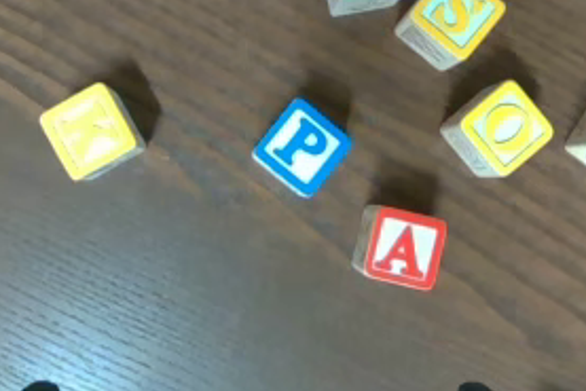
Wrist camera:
[request] If you nudge a selection box from the yellow cube located at (87, 125) to the yellow block located at (506, 127) on this image using arrow keys, do you press left or right?
[reply] right
[request] Pushing the yellow cube located at (87, 125) leftward: does that bring it nearer the image centre?
[reply] no
[request] If only the right half of the picture were blacked out, would the yellow block located at (506, 127) be mostly blacked out too?
[reply] yes
